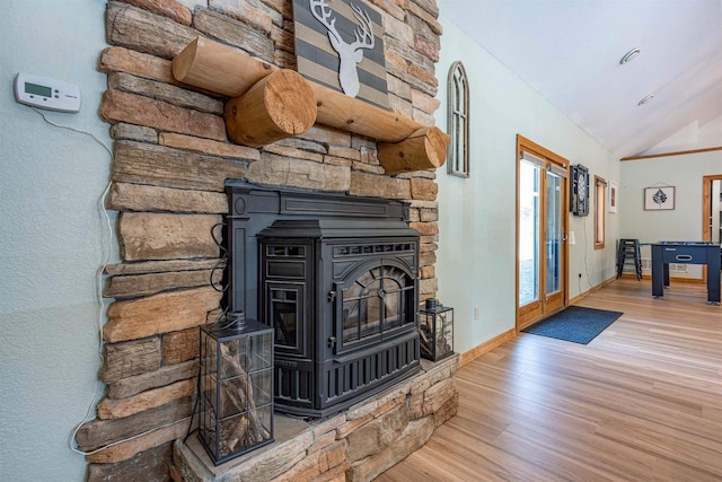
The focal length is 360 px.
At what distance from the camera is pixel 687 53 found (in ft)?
13.8

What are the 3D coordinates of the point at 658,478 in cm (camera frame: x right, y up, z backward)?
(131, -104, -160)

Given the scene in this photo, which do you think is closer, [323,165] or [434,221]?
[323,165]

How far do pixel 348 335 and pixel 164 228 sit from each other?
0.85 m

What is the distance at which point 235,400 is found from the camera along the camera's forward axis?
1273mm

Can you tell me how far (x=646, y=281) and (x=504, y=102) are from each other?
19.4 feet

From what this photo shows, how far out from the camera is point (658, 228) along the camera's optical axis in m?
7.31

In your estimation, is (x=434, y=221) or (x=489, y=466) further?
(x=434, y=221)

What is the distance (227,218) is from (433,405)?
1.44m

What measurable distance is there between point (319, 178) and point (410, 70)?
42.2 inches

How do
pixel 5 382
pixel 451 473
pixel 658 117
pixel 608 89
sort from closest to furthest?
pixel 5 382 → pixel 451 473 → pixel 608 89 → pixel 658 117

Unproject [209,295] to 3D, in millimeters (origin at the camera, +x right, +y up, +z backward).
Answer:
(-586, -209, -1403)

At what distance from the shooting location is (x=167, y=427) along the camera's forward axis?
1.29 metres

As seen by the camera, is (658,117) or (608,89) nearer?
(608,89)

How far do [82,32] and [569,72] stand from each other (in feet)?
13.7

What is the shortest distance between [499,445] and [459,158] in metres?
1.94

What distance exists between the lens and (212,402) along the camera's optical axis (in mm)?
1244

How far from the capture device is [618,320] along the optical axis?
4.27 metres

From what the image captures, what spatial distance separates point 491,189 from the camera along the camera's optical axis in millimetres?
3254

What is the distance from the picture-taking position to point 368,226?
172 cm

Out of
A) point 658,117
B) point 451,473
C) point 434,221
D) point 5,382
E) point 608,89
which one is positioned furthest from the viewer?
point 658,117

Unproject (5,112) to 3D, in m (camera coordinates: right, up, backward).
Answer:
(-1.01, 0.37, -1.03)

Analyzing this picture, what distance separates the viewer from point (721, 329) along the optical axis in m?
3.86
